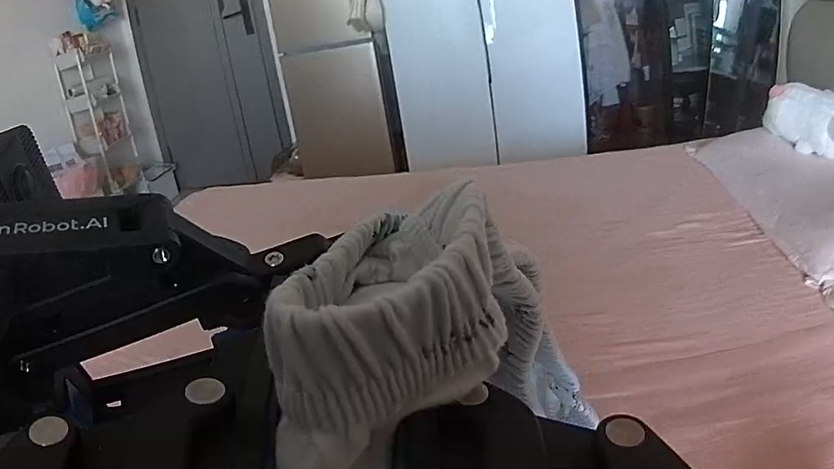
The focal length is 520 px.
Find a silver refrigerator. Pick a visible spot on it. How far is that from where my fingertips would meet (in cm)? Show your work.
Where the fingertips would meet: at (344, 306), depth ≈ 12.9 cm
Silver refrigerator: at (329, 60), depth ≈ 210.7 cm
Ahead = object depth - fingertip depth = 210.7 - 12.9 = 197.8 cm
Right of the fingertips ≈ -4.3 cm
Down from the fingertips ≈ -45.3 cm
Total distance = √(ahead² + right² + down²) = √(197.8² + (-4.3)² + (-45.3)²) = 203.0 cm
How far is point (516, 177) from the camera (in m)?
1.19
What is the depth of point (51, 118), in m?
2.28
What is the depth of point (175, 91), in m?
2.80
